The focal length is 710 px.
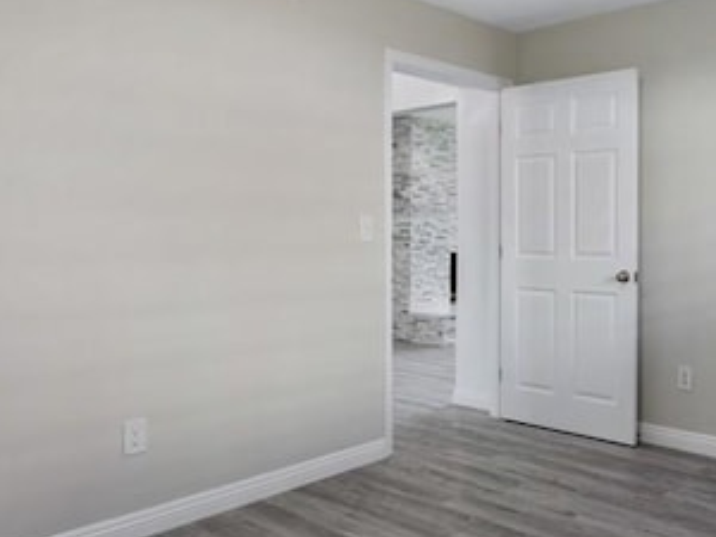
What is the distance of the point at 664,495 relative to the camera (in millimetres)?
3045

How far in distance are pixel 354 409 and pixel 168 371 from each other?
1013 millimetres

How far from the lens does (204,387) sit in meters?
3.24

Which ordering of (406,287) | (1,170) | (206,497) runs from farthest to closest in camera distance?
(406,287)
(206,497)
(1,170)

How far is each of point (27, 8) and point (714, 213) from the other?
3.16 meters

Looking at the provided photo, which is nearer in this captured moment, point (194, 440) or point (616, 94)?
point (194, 440)

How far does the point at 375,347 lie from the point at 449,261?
4.29 m

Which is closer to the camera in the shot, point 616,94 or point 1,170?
point 1,170

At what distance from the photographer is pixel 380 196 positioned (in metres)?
3.82

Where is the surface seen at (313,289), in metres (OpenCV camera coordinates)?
(-0.18, 0.10, 3.59)

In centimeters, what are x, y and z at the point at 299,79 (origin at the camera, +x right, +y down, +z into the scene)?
(-25, -90, 350)

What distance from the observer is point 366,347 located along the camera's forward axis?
3.81 m

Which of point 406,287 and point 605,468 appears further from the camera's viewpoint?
point 406,287

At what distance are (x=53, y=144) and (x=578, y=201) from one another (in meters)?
2.65

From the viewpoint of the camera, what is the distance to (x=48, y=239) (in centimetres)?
285

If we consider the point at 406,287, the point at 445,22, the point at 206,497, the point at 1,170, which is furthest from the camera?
the point at 406,287

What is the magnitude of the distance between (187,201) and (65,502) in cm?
121

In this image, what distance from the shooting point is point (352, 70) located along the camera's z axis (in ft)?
12.1

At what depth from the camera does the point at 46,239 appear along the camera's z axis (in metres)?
2.84

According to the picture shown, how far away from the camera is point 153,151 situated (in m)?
3.08

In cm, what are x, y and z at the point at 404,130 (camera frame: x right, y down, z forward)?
(58, -159, 821)

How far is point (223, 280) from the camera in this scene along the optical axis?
3.28 meters

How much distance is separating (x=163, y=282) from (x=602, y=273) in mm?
2315
